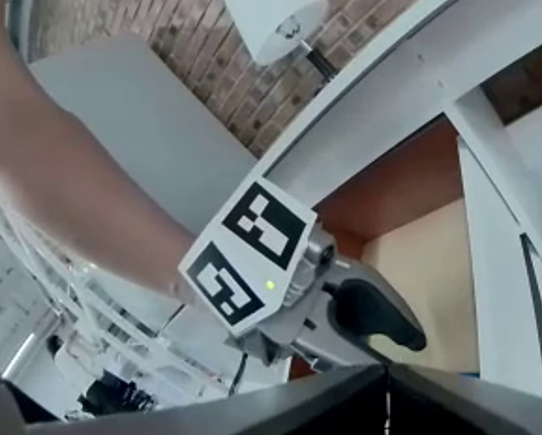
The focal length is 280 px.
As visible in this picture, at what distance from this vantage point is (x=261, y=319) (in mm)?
178

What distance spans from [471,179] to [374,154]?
11.8 centimetres

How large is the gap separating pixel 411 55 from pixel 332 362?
27.6cm

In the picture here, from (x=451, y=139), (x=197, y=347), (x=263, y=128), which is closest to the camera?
(x=451, y=139)

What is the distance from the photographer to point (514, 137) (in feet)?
1.624

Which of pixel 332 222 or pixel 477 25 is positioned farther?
pixel 332 222

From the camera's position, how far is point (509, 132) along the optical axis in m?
0.497

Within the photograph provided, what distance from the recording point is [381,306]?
0.805ft

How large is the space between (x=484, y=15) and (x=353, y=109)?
16.2 cm

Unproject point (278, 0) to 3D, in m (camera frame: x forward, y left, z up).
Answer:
(0.535, 0.019, 0.443)

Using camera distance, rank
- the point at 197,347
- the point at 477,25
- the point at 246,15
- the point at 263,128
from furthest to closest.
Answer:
the point at 263,128, the point at 197,347, the point at 246,15, the point at 477,25

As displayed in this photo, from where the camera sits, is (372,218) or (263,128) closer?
(372,218)

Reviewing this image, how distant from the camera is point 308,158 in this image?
364 mm

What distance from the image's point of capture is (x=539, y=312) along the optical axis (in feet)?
0.670

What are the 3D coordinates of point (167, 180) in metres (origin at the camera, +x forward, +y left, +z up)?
(0.858, 0.294, 0.102)

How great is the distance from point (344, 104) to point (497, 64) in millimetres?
163

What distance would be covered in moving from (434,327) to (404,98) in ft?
0.885

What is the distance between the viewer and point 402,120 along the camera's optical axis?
0.885ft

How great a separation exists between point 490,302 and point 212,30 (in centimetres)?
111.0

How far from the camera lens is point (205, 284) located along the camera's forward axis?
0.196 meters

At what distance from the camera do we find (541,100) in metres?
0.481

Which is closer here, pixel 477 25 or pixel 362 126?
pixel 477 25

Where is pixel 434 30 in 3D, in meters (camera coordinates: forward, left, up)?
(0.206, -0.133, 0.178)
